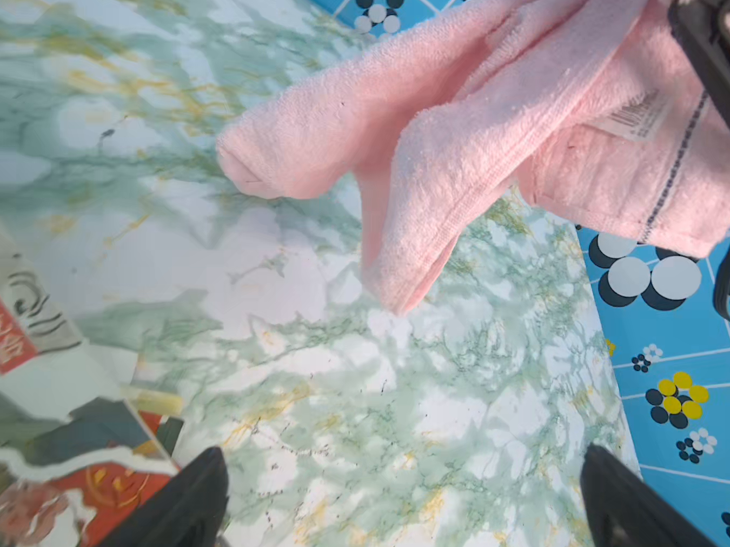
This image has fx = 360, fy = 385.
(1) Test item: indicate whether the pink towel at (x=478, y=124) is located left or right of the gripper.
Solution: right
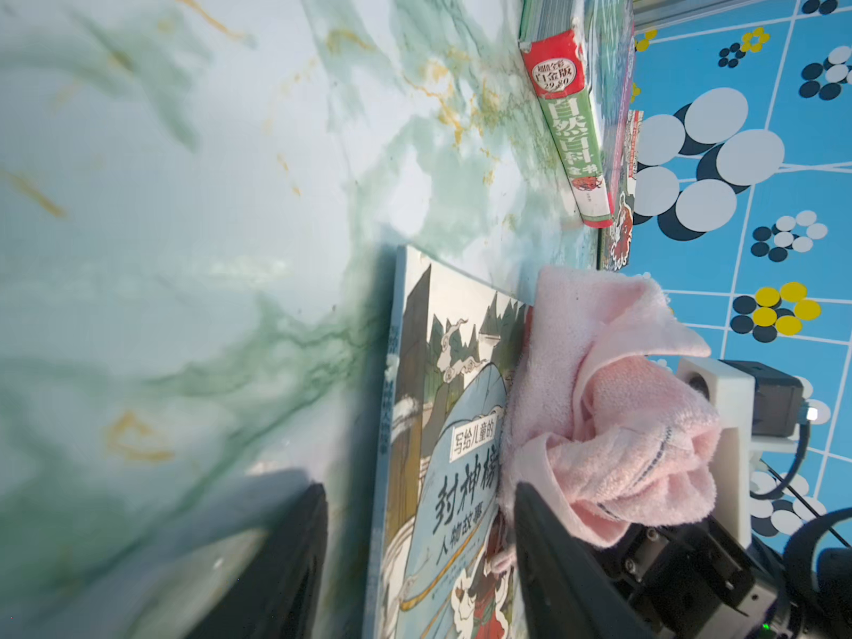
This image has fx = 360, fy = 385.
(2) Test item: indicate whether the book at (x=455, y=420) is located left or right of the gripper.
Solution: right
